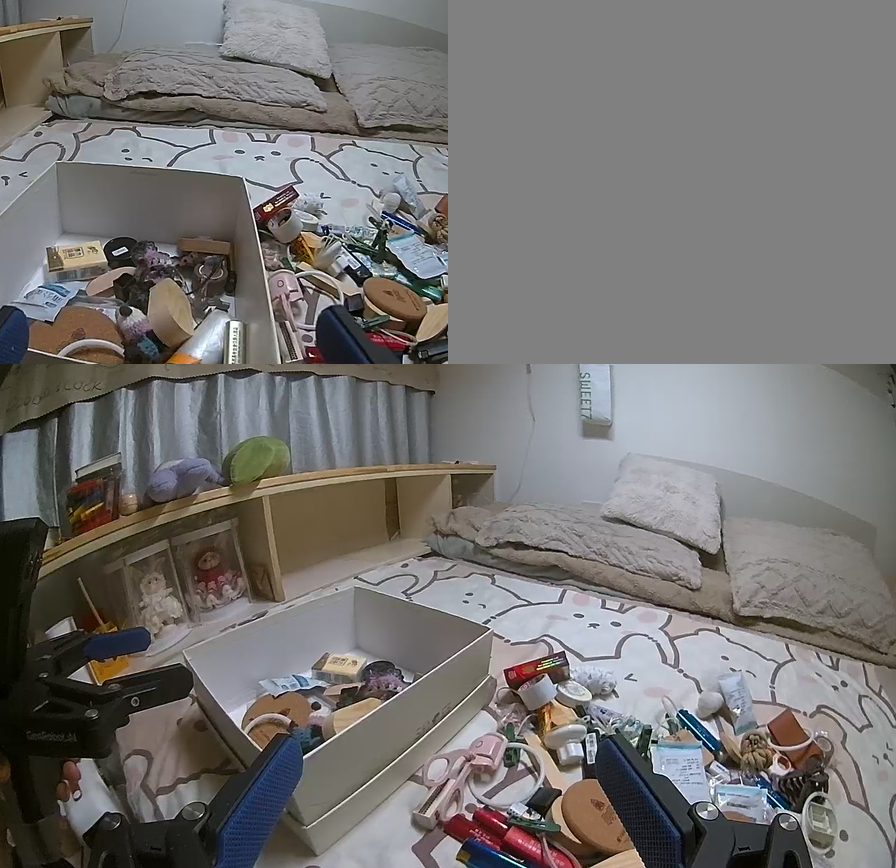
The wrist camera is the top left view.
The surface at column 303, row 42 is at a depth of 110.4 cm.
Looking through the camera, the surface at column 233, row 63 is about 106.8 cm away.
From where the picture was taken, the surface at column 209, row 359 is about 27.2 cm away.
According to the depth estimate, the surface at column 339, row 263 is 44.1 cm from the camera.
